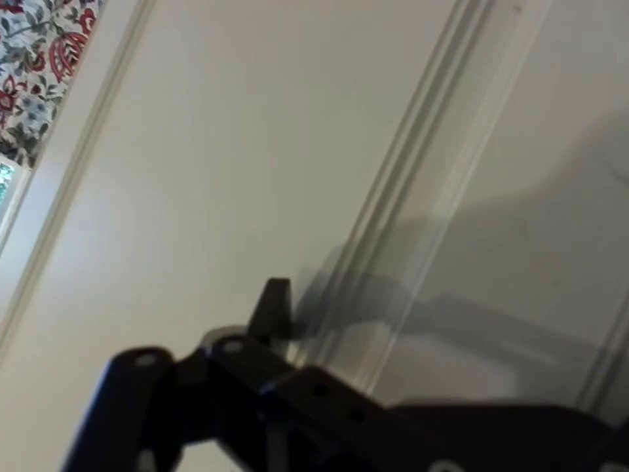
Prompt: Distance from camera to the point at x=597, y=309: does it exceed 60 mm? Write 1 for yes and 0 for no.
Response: 1

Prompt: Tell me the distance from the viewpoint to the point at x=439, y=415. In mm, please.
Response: ~91 mm

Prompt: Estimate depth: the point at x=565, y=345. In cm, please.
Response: ~11.5 cm

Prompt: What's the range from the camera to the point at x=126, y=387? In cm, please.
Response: ~9.8 cm

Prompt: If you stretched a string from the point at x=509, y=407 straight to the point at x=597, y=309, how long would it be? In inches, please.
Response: ~1.5 in

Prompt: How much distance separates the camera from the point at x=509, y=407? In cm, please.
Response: ~9.3 cm

